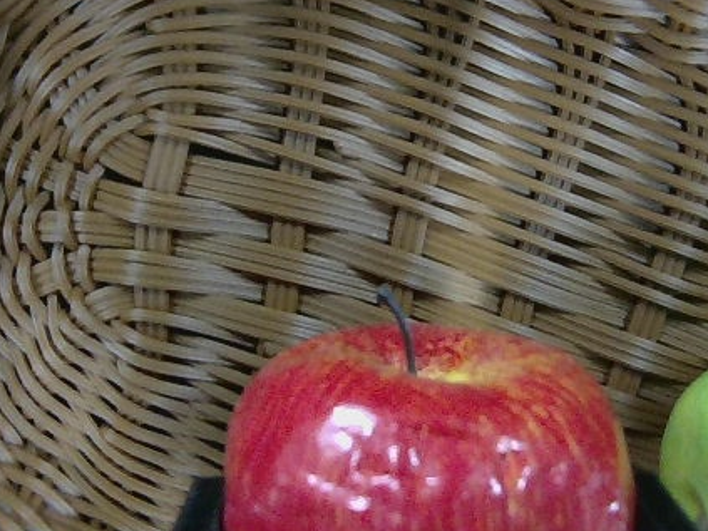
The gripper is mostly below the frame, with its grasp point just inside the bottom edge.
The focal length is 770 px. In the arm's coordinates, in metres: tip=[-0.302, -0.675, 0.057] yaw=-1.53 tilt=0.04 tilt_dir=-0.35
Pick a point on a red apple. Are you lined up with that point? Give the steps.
Red apple: at (429, 486)
Where the gripper would land: (424, 511)
Gap right in the picture: about -0.003 m
Gap up in the picture: about 0.022 m
Picture right, in the arm's axes = (cos(yaw), sin(yaw)) = (cos(-1.53), sin(-1.53)) = (0.041, -0.999)
Picture up, in the arm's axes = (-sin(yaw), cos(yaw)) = (0.999, 0.041)
Move = gap right * picture right + gap up * picture up = -0.003 * (0.041, -0.999) + 0.022 * (0.999, 0.041) = (0.022, 0.004) m
New position = tip + move = (-0.302, -0.675) + (0.022, 0.004) = (-0.280, -0.671) m
Distance to move = sqrt(0.022^2 + 0.004^2) = 0.022 m
Lined up (within 0.02 m)? 0.022 >= 0.02, so no
